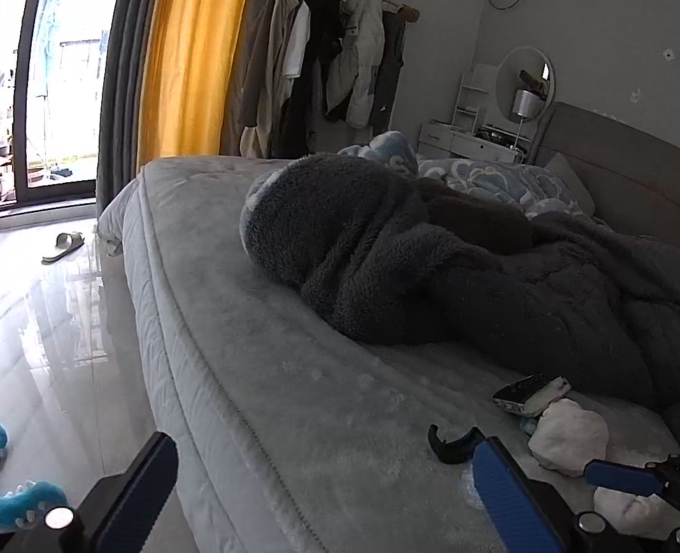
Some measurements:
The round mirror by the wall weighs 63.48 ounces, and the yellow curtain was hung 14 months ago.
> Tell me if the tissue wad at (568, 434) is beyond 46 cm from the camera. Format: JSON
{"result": false}
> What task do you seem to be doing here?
I seem to be tidying up small items left on a bed, though nothing is clearly in my grip yet.
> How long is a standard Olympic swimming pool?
A standard Olympic swimming pool is 50 metres long.
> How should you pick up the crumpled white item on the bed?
I should close my jaws around it gently and lift it slowly, since it looks soft.
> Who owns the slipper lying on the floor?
I can't tell from the photo.
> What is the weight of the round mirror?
The round mirror weighs 63.48 ounces.
